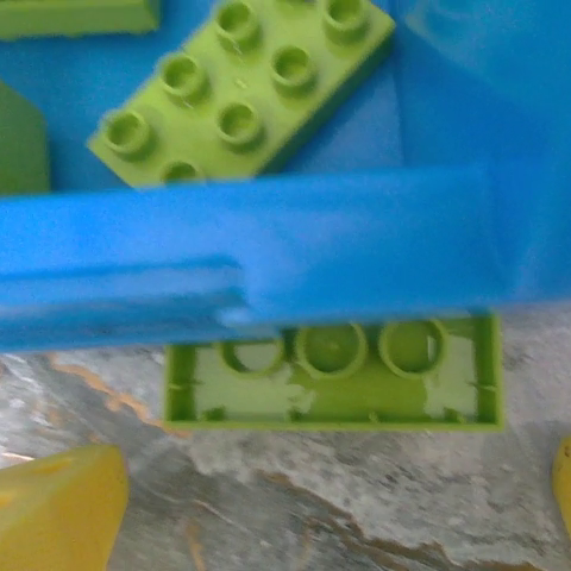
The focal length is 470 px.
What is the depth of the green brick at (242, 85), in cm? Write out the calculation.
Real size ≈ 3.2 cm
Edge pixels: (193, 37), (301, 143)
Size in the image = sqrt((301 - 193)^2 + (143 - 37)^2) = 151 px
Depth = focal length * real size / size in the image = 470 * 3.2 / 151 = 10.0 cm
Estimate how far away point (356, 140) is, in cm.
10.4
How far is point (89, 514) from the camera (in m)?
0.081
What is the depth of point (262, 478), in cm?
9.8
